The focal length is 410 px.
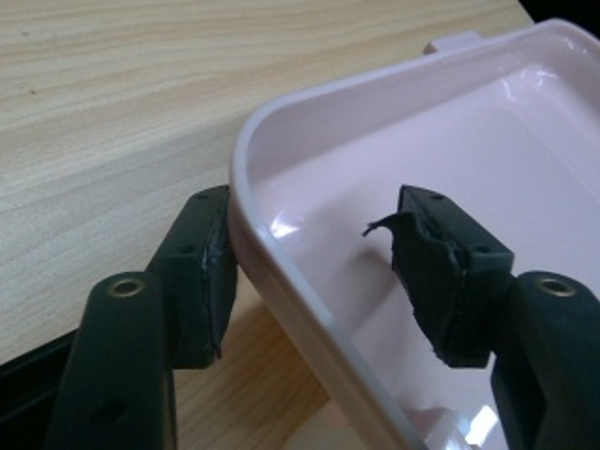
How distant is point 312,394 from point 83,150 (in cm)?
14.2

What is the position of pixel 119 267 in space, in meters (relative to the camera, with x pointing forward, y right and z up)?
(0.158, -0.071, -0.017)

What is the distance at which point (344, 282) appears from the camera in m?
0.12

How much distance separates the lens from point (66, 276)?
0.485ft

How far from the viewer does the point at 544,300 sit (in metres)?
0.07

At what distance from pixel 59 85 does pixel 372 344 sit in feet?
0.55

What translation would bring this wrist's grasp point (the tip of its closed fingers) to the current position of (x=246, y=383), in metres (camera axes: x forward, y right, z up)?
(0.053, -0.028, -0.062)

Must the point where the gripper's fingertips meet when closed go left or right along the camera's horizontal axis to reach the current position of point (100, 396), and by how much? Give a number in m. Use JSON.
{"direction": "left", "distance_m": 0.032}

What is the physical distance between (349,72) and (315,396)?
0.653 ft

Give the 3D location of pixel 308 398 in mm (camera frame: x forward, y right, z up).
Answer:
(174, 4, -74)

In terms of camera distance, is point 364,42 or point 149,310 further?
point 364,42

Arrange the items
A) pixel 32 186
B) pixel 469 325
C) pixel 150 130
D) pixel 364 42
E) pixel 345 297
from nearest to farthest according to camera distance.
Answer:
pixel 469 325, pixel 345 297, pixel 32 186, pixel 150 130, pixel 364 42

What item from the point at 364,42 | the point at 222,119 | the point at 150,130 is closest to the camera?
the point at 150,130

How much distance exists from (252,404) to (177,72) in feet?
0.53

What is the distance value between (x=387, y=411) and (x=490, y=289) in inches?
1.20

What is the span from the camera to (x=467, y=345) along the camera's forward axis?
8.4 cm

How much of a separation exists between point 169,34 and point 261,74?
5.3cm

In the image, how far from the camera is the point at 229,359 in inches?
6.49

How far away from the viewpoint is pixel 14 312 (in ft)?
0.45

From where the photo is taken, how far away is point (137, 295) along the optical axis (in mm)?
68

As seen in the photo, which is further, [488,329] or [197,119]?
[197,119]

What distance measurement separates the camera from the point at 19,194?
0.494 ft

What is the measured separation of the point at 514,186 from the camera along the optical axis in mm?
177

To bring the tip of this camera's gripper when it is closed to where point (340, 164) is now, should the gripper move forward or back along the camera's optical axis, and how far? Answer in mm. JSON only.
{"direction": "forward", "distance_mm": 30}

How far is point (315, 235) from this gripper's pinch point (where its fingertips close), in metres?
0.01

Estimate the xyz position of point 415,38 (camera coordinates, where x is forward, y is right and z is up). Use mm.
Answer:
(321, 90, 147)
